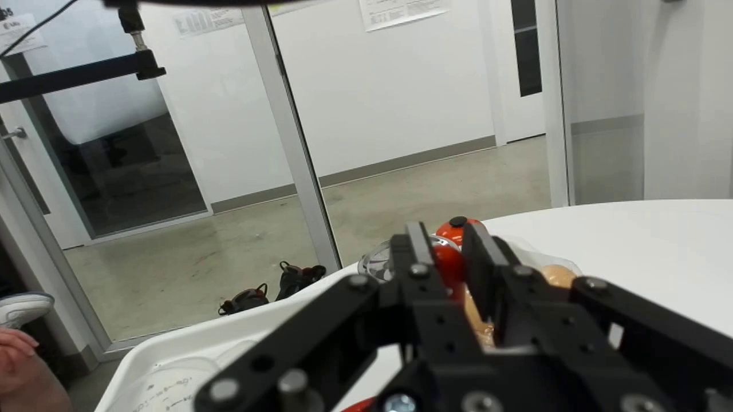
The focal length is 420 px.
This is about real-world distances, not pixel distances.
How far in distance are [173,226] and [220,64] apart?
1.143m

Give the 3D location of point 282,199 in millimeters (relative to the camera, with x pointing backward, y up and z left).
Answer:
(-2742, 42, 542)

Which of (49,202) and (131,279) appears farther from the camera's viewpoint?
(49,202)

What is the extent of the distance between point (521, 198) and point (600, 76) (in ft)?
4.029

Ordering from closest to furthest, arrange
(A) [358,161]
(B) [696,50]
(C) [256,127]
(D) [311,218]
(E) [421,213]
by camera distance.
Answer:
(B) [696,50], (D) [311,218], (E) [421,213], (C) [256,127], (A) [358,161]

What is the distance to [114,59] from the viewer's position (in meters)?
0.573

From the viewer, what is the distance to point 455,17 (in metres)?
2.474

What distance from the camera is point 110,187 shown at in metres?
2.626

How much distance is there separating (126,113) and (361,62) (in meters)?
1.411

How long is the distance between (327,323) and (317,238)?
1478mm

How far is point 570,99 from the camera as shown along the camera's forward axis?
1126mm

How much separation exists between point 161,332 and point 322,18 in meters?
1.860

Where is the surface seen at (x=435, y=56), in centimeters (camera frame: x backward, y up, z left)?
(-255.1, 91.2, -42.4)

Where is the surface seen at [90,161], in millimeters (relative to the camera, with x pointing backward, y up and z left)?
(-2558, 273, 1675)

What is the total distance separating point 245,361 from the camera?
88 millimetres

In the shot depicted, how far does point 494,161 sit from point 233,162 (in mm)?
1604

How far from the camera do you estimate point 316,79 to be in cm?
257.9

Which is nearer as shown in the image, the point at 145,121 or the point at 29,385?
the point at 29,385

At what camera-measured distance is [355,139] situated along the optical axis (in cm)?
273.0

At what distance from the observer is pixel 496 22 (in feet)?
8.201

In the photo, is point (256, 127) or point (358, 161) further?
point (358, 161)

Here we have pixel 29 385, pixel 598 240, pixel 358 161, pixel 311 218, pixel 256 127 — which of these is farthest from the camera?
pixel 358 161

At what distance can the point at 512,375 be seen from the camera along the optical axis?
0.271 ft
